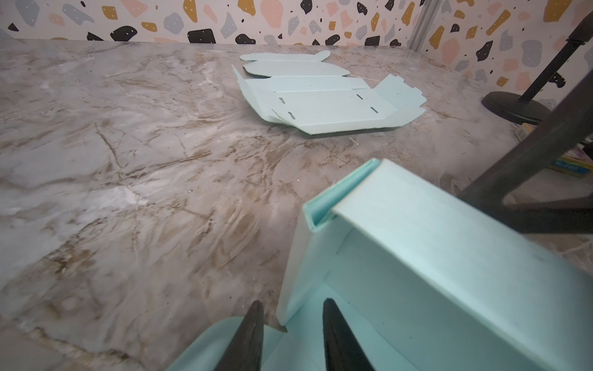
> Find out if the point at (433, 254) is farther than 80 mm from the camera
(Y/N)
N
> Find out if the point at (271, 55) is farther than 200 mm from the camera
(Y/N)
Y
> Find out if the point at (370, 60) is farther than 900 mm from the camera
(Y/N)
N
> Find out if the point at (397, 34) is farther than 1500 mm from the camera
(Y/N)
N
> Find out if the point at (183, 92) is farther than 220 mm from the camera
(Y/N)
Y
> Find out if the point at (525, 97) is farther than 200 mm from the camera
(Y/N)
Y
